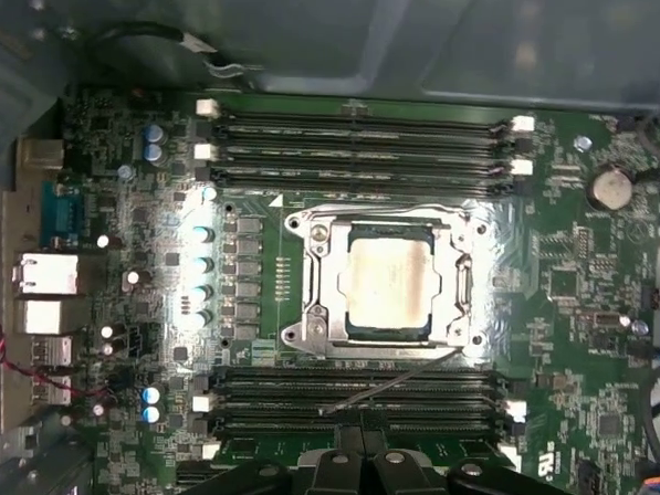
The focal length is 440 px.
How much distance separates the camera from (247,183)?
0.712ft

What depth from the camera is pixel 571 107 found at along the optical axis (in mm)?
224

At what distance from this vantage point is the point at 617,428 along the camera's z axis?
0.227m

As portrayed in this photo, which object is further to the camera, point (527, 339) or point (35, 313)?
point (527, 339)

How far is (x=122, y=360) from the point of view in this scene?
0.214 m

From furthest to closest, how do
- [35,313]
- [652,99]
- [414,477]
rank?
1. [652,99]
2. [35,313]
3. [414,477]

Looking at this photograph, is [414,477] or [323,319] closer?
[414,477]

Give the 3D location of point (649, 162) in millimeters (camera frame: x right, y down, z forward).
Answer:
(169, -45, 229)

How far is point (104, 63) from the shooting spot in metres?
0.187

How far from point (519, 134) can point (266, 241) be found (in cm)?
13.4

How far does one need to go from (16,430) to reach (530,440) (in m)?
0.245

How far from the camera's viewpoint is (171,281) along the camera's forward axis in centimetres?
21.6

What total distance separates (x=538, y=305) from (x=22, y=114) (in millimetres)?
243

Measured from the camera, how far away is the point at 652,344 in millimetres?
225

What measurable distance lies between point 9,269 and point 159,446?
10.9 centimetres

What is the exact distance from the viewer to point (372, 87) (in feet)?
0.700

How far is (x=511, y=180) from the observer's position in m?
0.214

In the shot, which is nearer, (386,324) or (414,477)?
(414,477)

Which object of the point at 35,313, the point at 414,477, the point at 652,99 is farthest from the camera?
the point at 652,99

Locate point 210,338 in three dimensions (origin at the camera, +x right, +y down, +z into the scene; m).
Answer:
(-0.060, 0.046, 0.217)

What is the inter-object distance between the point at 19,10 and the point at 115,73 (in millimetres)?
57

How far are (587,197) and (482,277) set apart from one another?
0.070 m

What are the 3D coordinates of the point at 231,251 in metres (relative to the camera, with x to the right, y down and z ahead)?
(-0.049, 0.002, 0.216)
